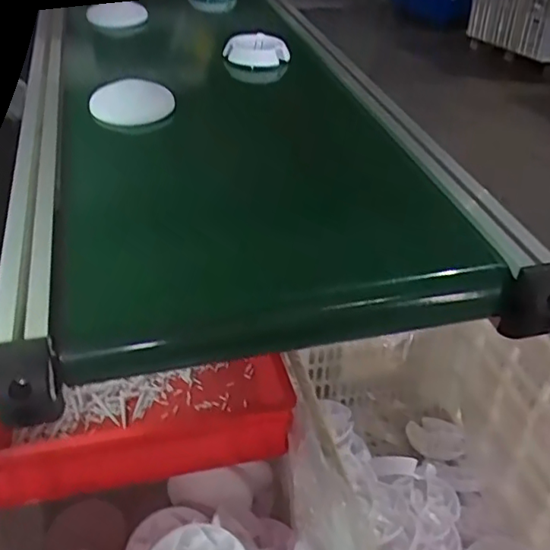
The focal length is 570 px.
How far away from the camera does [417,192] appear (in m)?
0.727

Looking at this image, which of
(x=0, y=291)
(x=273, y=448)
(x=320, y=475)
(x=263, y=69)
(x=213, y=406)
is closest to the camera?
(x=0, y=291)

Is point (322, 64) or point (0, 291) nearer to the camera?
point (0, 291)

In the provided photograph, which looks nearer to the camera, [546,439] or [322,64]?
[546,439]

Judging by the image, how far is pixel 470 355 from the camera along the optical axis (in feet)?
3.102

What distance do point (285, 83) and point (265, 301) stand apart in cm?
46.6

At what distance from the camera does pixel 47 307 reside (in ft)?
1.463

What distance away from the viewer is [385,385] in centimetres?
98.3

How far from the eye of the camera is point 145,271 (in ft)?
2.898

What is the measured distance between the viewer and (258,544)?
676 millimetres

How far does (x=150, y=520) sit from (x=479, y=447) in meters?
0.552

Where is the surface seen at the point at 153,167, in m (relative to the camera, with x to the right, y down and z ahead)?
(-0.162, -0.143, 0.761)

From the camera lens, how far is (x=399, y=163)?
0.715 meters

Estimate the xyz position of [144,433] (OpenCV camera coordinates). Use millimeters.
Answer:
(-137, 166, 598)

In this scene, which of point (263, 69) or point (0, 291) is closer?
point (0, 291)

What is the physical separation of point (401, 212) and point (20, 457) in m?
0.562

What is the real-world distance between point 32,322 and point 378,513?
0.536 metres

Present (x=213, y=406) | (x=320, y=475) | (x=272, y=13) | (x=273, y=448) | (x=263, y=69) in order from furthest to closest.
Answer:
(x=272, y=13), (x=263, y=69), (x=213, y=406), (x=273, y=448), (x=320, y=475)

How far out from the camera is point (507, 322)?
1.769ft

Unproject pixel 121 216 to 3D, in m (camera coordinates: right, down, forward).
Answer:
(-0.224, -0.085, 0.831)

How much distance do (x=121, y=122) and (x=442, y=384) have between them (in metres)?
0.679

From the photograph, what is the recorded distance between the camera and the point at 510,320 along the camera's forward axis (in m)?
0.535

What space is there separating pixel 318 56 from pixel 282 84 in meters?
0.188
